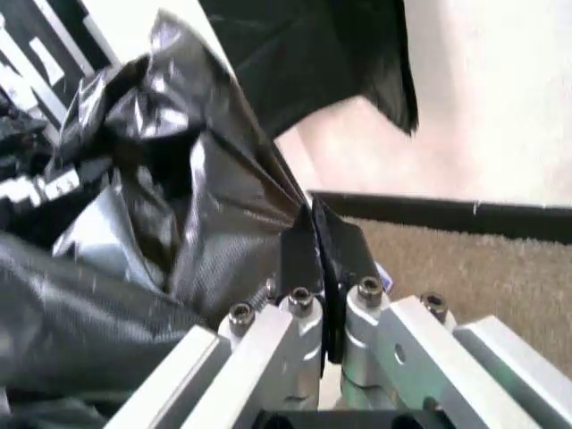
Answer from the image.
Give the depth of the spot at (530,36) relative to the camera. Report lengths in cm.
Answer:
Around 29.9 centimeters
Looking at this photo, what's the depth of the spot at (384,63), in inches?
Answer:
Around 13.4 inches
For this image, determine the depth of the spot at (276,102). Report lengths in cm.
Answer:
Around 48.1 centimeters
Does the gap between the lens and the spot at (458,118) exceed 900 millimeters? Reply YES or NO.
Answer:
NO
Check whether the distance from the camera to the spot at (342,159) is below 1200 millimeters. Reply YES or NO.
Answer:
YES
